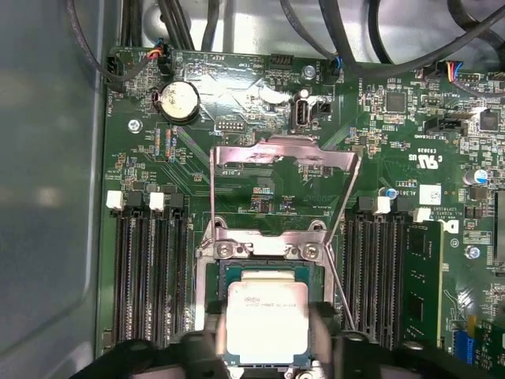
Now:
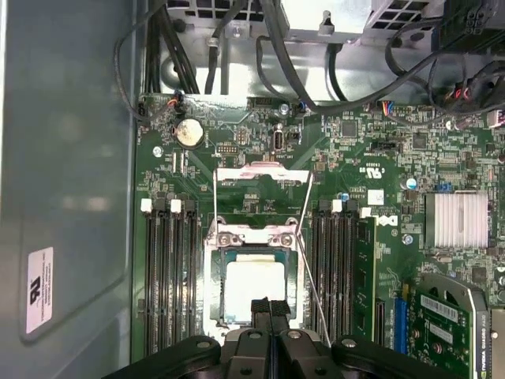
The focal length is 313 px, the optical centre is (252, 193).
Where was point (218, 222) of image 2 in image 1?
[217, 225]
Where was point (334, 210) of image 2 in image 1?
[378, 211]
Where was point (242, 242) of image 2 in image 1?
[250, 254]
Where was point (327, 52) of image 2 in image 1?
[364, 1]
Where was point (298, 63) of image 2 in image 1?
hidden
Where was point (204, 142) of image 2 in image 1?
[200, 115]
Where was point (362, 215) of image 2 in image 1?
[418, 219]
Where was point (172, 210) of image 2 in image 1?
[151, 207]
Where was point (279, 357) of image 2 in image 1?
out of view
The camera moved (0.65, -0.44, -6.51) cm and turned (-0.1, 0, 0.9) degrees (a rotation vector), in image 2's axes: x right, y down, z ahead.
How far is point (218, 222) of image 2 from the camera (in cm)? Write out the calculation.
Same point in image 1: (217, 225)
Lens distortion: small
With the camera's turn undone = (217, 225) rotated by (0.1, 0, -0.9) degrees = (218, 225)
Parallax in y = 225 - 222 = 3 px, too small to triangulate
Estimated depth ≈ 23.8 cm
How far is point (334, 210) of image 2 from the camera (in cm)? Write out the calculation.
Same point in image 1: (378, 211)
Lens distortion: small
With the camera's turn undone = (378, 211) rotated by (0.1, 0, -0.9) degrees = (378, 208)
Parallax in x = 378 - 334 = 44 px
Pixels from centre = 378 - 252 = 126 px
Depth = (focal length · move right - pixels from centre · move ahead) / parallax = (313 · 0.65 - 126 · (-6.51)) / 44 = (203.45 - (-820.26)) / 44 = 1023.71 / 44 = 23.3 cm
